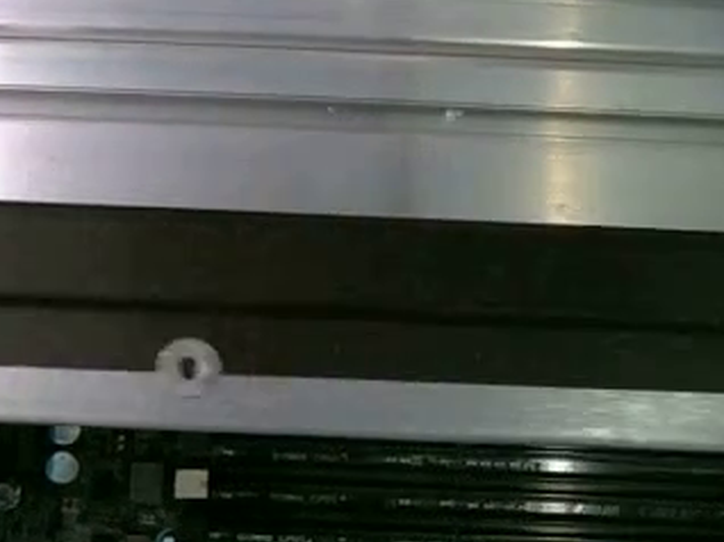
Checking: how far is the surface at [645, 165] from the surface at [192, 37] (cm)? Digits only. 13.4
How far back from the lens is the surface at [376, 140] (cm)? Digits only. 25.9
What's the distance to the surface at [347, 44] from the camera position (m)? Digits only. 0.258
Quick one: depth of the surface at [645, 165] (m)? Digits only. 0.271
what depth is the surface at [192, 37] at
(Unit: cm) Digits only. 25.0
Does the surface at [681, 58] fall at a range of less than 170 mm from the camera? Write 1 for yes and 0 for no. 0
